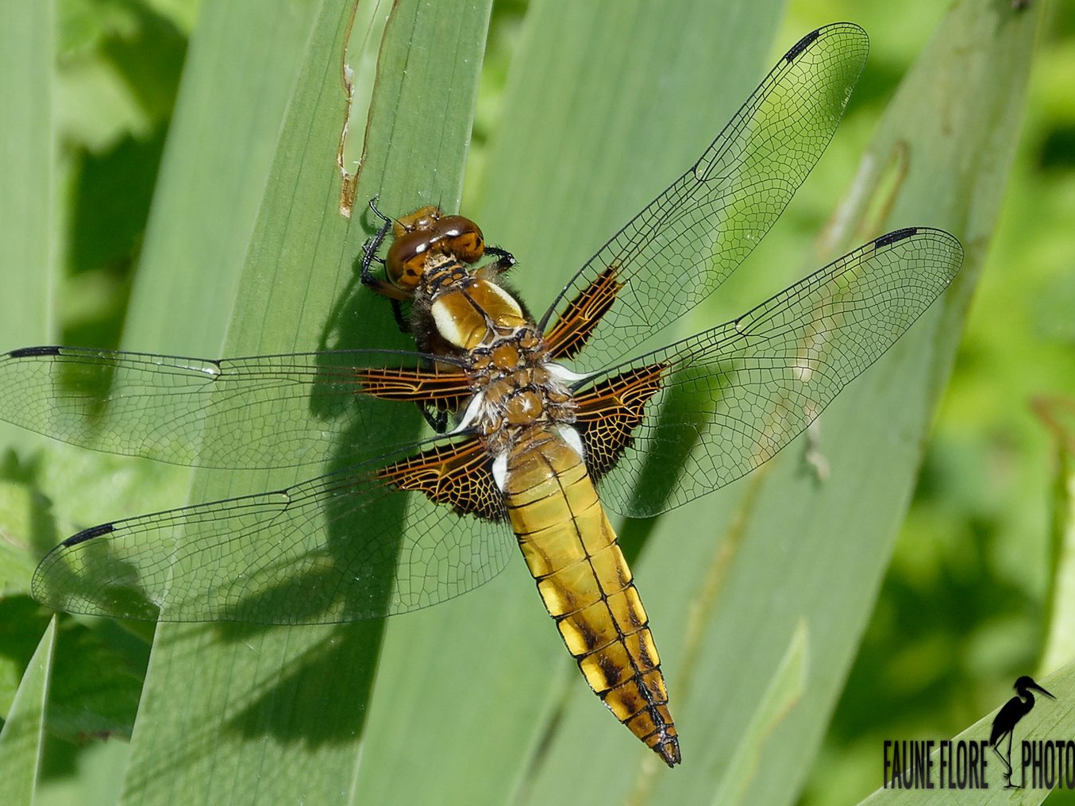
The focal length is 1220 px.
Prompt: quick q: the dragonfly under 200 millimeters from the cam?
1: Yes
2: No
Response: 1

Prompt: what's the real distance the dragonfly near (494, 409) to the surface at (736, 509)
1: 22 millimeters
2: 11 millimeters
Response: 1

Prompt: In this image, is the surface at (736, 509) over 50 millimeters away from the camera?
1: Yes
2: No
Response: 1

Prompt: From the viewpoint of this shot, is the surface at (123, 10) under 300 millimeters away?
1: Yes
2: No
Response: 1

